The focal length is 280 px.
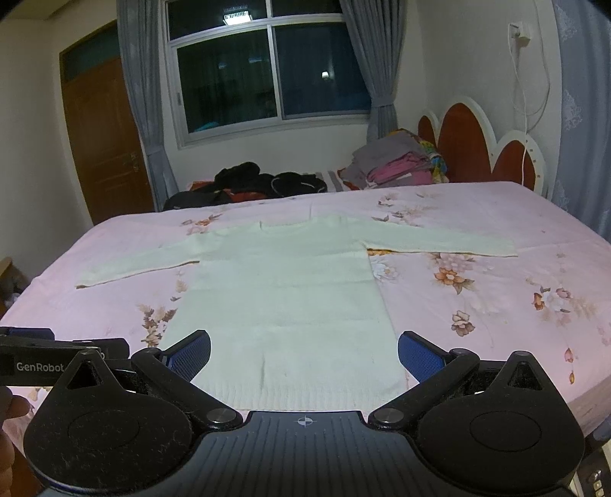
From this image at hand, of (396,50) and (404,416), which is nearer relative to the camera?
(404,416)

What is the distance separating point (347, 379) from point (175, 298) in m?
0.370

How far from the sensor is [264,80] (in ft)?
6.421

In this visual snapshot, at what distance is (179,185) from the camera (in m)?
2.271

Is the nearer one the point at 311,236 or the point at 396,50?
the point at 311,236

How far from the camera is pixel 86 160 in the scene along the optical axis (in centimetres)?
203.0

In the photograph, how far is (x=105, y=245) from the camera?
2.531ft

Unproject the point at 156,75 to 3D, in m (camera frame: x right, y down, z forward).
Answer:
(-1.228, -1.547, 1.711)

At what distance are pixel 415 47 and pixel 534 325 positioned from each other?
7.887ft

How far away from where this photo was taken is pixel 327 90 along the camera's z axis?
2019 mm

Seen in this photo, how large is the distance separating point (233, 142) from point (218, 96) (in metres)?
0.436

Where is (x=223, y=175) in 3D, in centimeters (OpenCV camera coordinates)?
(-57.6, -61.3, 184.8)

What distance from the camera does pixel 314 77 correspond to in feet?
6.434

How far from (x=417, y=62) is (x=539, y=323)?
234.7cm

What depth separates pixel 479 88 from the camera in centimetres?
121.9

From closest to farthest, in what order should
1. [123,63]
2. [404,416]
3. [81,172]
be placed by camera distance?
[404,416] < [123,63] < [81,172]

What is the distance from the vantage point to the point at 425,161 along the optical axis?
1.611 metres

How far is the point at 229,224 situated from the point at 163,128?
6.204 ft

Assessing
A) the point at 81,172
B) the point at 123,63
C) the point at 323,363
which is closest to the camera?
the point at 323,363

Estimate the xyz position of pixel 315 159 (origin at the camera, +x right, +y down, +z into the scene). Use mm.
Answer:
(68, -874, 2272)

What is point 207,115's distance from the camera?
81.70 inches

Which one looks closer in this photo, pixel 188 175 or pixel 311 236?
pixel 311 236

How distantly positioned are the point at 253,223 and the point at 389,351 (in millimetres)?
551
